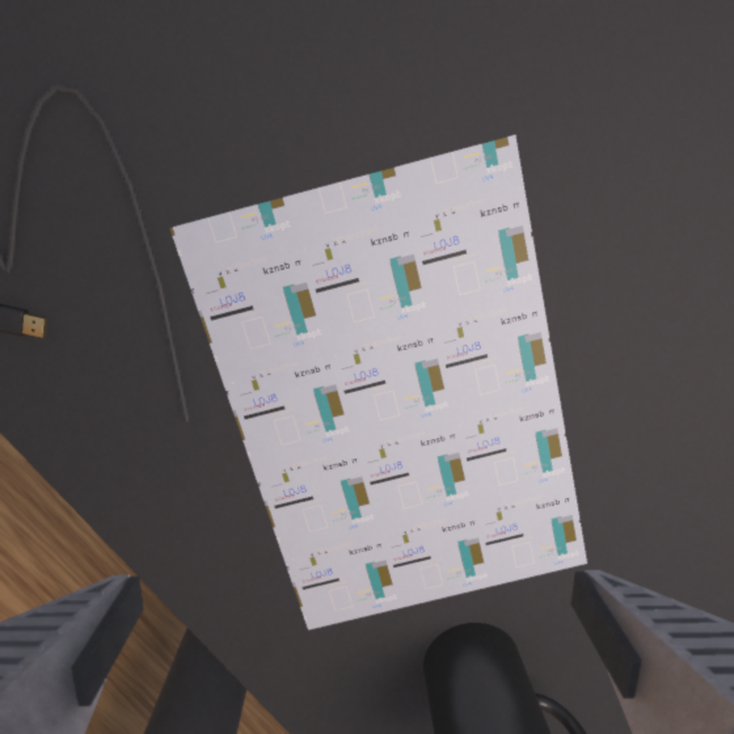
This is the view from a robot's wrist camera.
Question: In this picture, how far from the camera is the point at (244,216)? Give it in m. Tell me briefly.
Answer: Roughly 0.310 metres.

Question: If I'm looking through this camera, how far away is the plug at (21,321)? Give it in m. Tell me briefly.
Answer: 0.315 metres from the camera.

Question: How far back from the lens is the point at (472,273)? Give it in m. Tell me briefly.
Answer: About 0.323 metres.

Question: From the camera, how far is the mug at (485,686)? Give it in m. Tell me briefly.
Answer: The depth is 0.337 metres.

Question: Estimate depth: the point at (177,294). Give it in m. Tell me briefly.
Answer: 0.321 metres.

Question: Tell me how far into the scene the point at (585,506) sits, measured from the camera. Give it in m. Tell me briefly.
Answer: Maybe 0.368 metres.

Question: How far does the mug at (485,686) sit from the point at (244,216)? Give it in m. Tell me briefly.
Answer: It comes to 0.331 metres.

